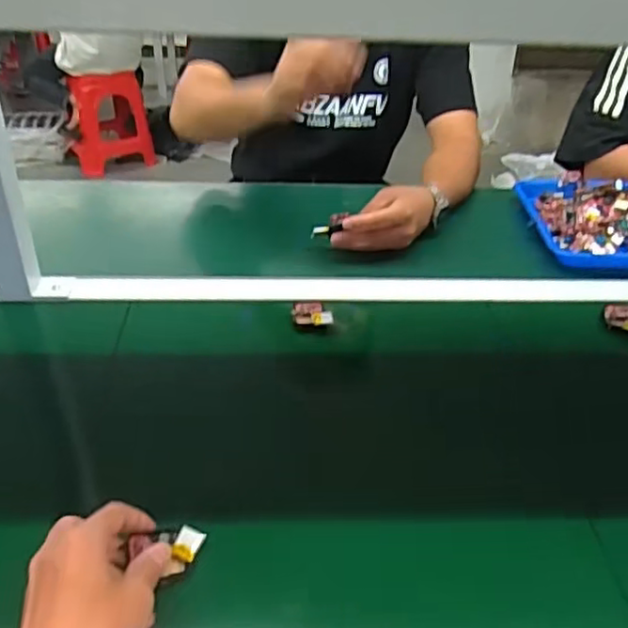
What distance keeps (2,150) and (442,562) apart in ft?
1.951

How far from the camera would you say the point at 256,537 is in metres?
0.625

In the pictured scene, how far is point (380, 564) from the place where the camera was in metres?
0.629

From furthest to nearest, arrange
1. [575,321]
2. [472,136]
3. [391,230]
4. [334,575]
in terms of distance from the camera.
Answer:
1. [472,136]
2. [391,230]
3. [575,321]
4. [334,575]

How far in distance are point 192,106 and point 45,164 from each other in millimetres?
2070

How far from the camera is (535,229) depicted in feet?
2.807

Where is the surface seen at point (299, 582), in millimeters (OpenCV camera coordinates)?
(-14, 257, 618)

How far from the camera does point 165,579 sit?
444mm

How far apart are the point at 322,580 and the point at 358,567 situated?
0.121 feet

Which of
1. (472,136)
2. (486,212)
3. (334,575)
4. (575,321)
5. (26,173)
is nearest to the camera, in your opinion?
(334,575)

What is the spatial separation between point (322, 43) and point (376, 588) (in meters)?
0.558

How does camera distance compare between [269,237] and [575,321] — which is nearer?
[575,321]

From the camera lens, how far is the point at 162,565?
0.438m

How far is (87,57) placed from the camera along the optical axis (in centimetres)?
251.3

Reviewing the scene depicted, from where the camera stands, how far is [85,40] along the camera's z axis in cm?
244.1

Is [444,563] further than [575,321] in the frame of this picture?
No

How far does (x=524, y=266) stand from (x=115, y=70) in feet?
7.382

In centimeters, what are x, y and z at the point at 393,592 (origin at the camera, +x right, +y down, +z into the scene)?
(7.6, 26.7, 62.0)

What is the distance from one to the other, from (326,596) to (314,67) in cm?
54.1

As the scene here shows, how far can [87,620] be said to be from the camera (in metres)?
0.345

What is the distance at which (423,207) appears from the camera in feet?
2.646

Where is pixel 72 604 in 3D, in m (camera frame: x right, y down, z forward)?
(-0.131, 0.158, 0.350)

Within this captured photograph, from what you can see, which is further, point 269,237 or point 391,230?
point 269,237
